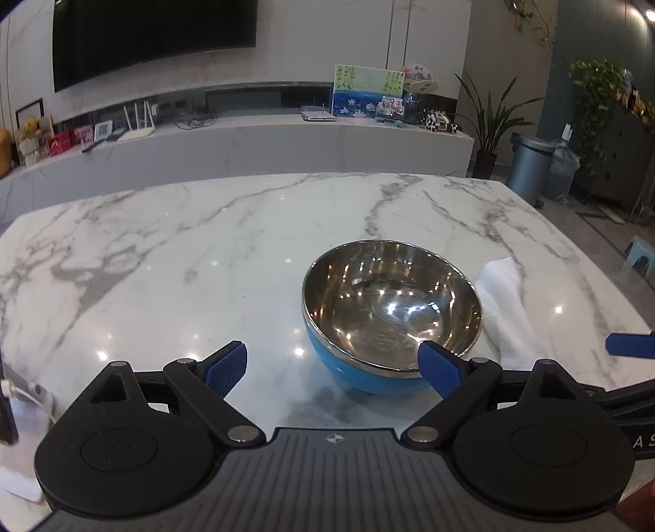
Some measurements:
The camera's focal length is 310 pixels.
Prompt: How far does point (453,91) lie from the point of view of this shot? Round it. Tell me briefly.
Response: It's about 153 cm away.

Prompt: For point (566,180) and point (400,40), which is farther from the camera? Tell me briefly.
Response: That's point (566,180).

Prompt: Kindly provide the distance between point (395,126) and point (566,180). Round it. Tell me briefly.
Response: My estimate is 137 cm.

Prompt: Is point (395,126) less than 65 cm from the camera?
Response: Nope.

